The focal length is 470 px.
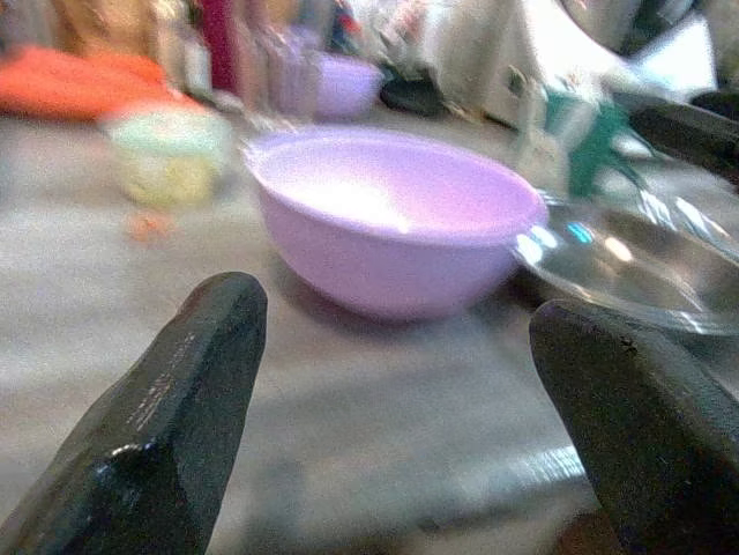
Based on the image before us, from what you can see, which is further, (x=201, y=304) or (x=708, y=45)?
(x=708, y=45)

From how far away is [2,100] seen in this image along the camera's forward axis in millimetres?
399

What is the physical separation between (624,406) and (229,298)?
6.9cm

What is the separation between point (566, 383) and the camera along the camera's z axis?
90 millimetres

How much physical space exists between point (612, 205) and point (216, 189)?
11.39 inches

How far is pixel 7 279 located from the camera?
21.9 centimetres

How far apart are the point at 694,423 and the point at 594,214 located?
303 mm

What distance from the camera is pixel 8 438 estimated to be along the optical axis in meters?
0.148

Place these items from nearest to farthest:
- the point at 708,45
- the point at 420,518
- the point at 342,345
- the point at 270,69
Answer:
the point at 420,518 → the point at 342,345 → the point at 270,69 → the point at 708,45

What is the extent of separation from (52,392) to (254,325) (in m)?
0.121

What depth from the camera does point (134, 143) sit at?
0.932ft

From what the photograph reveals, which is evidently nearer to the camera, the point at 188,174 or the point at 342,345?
the point at 342,345

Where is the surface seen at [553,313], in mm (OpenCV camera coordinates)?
(37, 8, 96)

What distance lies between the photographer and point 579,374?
0.280 feet

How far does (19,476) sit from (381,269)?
0.136m

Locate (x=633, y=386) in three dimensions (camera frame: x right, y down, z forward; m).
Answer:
(0.040, 0.017, 0.071)

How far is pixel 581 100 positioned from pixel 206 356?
356 mm

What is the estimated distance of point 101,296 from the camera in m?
0.217

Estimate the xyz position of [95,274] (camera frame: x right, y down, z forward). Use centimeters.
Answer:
(-13.8, -0.1, 23.2)

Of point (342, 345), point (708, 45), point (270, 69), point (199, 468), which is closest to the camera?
point (199, 468)

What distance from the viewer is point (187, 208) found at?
310 mm

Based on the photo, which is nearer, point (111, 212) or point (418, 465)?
point (418, 465)

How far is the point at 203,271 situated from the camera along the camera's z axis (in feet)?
0.815
